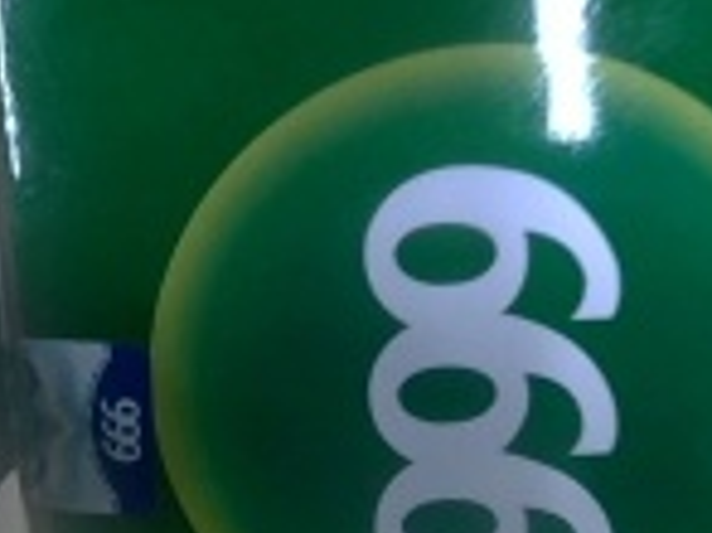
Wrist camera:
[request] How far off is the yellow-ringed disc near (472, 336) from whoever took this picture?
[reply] Around 72 millimetres
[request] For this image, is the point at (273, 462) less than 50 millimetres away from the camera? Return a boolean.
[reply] False
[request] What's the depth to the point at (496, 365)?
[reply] Around 74 millimetres
